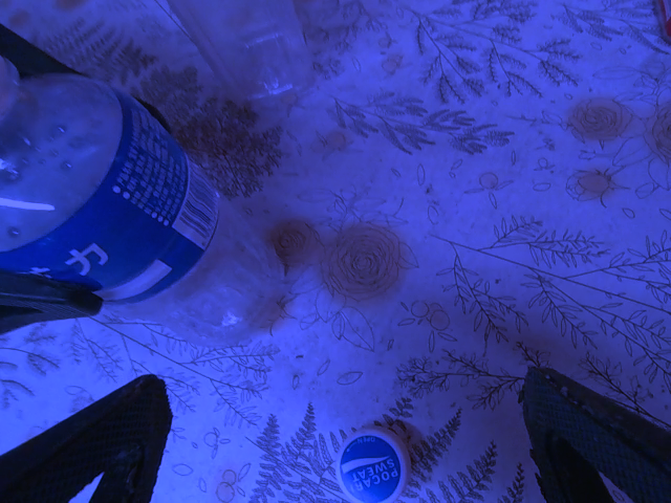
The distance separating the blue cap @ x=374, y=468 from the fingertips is 8.5 centimeters.
